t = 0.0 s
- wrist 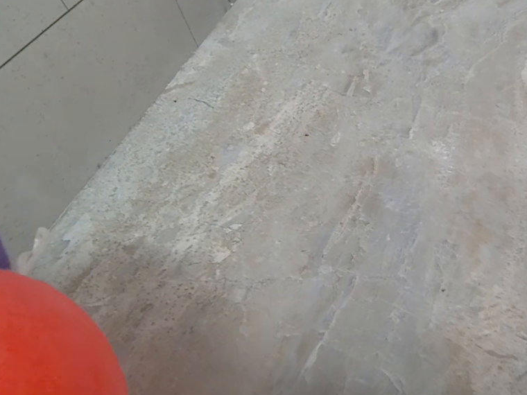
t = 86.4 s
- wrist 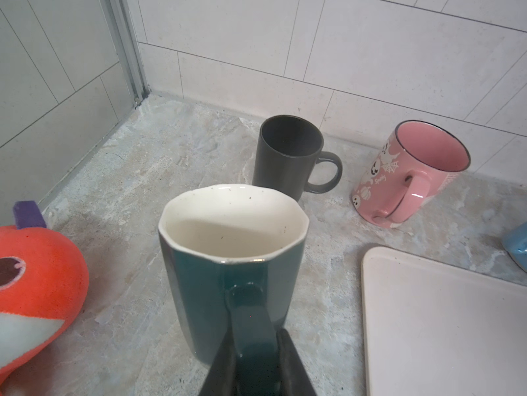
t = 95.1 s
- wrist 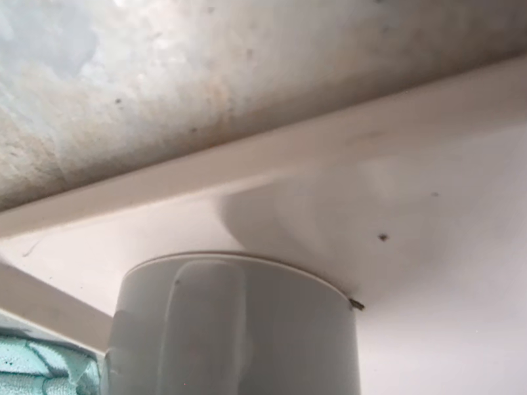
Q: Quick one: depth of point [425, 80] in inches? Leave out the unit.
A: 2.7
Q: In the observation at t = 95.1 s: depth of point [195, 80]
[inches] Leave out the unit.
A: 2.7
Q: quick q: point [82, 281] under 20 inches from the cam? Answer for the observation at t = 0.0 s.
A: Yes.
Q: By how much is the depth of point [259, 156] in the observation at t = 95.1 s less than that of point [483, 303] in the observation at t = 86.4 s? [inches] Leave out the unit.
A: 8.1
